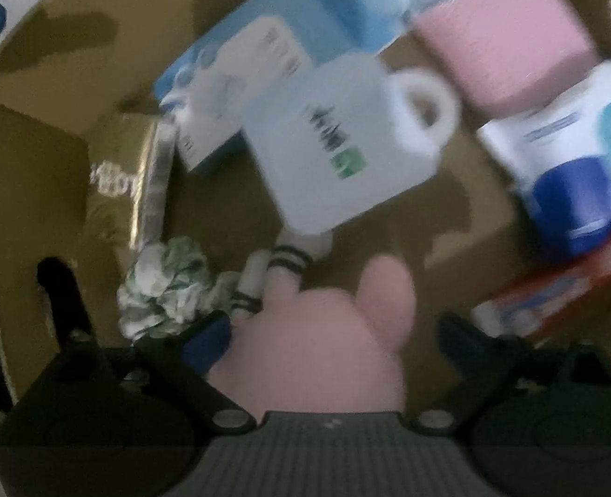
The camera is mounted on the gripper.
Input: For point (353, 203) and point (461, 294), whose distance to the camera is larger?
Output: Point (461, 294)
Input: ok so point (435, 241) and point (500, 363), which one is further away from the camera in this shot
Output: Point (435, 241)
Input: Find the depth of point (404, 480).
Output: Approx. 41 mm
